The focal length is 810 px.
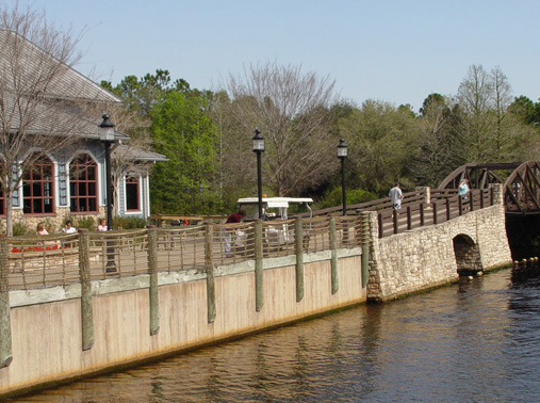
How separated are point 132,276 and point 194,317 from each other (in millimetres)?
2584

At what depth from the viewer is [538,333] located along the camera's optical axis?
22.1 metres

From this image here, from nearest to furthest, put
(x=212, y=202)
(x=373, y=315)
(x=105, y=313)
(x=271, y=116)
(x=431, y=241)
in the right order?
(x=105, y=313) < (x=373, y=315) < (x=431, y=241) < (x=212, y=202) < (x=271, y=116)

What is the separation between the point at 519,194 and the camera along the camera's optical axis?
4504 centimetres

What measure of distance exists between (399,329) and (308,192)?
39147 mm

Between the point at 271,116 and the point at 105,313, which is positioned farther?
the point at 271,116

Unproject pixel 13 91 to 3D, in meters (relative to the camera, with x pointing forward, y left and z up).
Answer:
(29.59, 9.09, 3.90)

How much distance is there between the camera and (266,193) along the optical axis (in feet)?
183

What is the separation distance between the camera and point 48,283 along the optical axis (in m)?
16.2

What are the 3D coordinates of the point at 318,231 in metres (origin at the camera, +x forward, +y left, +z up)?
(25.65, -1.55, -0.96)

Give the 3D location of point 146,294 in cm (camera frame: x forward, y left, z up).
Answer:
(1845, 278, -210)

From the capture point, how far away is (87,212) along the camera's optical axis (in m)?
34.5

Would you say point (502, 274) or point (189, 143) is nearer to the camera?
point (502, 274)

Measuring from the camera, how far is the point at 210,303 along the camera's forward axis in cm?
2044

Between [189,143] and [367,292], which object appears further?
[189,143]

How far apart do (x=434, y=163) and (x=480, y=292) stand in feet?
99.3

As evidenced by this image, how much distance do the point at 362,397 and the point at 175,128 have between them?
4493 centimetres

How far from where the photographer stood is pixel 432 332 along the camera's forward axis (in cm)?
2238

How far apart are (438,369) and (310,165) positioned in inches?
1552

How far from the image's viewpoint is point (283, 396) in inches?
628

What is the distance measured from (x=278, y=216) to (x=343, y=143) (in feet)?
20.6

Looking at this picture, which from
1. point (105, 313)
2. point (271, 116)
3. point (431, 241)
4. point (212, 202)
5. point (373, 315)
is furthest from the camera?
point (271, 116)

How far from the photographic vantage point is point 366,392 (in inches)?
633
